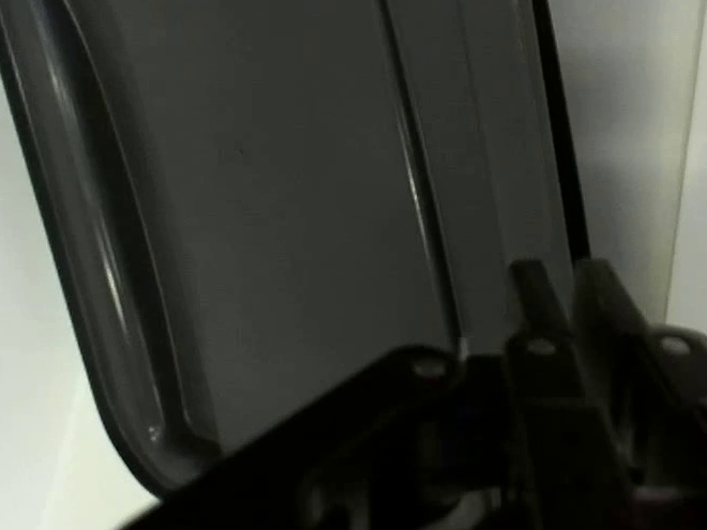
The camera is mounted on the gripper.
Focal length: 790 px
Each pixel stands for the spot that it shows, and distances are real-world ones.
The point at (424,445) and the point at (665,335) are 45 millimeters apart.
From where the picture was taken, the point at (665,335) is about 128 millimeters away.
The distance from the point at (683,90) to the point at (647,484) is 397 millimeters.
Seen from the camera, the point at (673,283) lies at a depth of 447 millimeters.
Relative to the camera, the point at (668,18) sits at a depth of 472 millimeters.
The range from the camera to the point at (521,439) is 97 millimeters.
